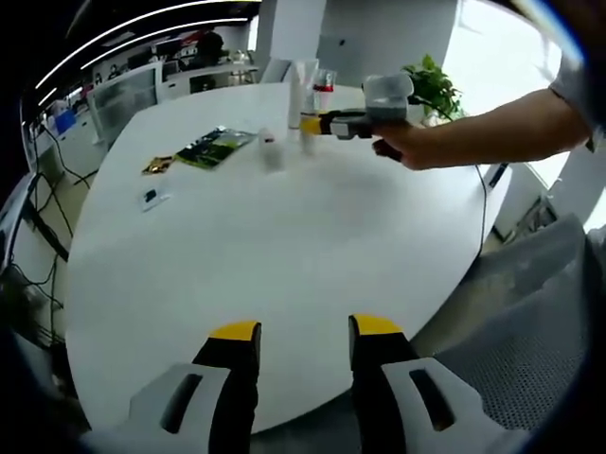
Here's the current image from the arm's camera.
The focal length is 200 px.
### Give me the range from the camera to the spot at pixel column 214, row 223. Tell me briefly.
23.8 centimeters.

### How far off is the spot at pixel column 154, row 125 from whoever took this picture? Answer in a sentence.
It's 45.2 centimeters away.

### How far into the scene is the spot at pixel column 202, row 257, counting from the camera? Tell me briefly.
Close to 20.5 centimeters.

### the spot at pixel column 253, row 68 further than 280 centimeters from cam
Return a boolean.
False

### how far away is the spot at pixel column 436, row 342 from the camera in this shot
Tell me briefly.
16.9 centimeters or so.

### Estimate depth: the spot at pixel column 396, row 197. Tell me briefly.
Roughly 32.3 centimeters.

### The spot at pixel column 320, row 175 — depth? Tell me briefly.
About 33.1 centimeters from the camera.

